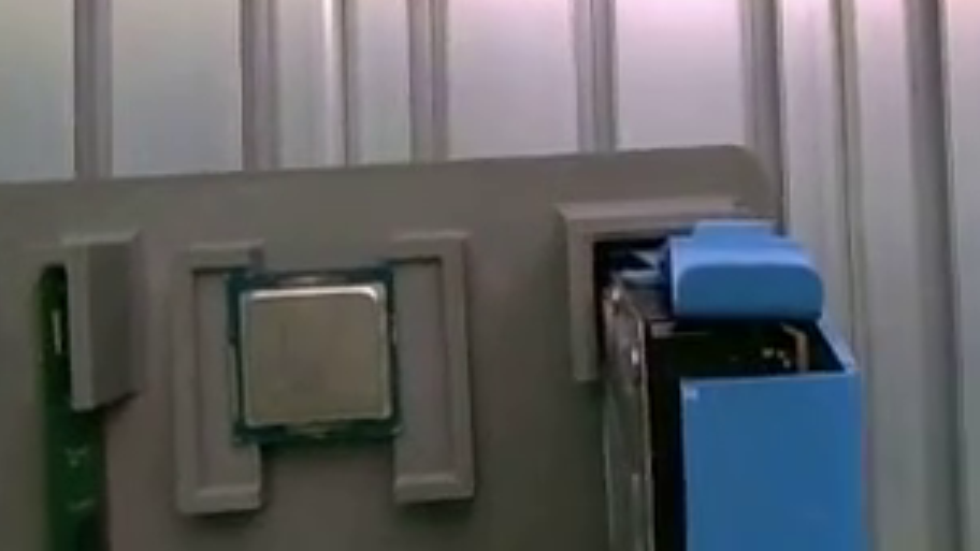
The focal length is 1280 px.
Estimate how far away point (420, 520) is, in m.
0.29
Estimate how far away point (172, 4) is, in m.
0.30
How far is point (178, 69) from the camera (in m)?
0.30
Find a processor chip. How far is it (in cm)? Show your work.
Position in the image: (311, 330)
Endpoints: (309, 275), (315, 440)
Apparent size = sqrt((315 - 309)**2 + (440 - 275)**2) = 165 px
Real size ~ 3.6 cm
Distance = focal length * real size / apparent size = 1280 * 3.6 / 165 = 27.9 cm
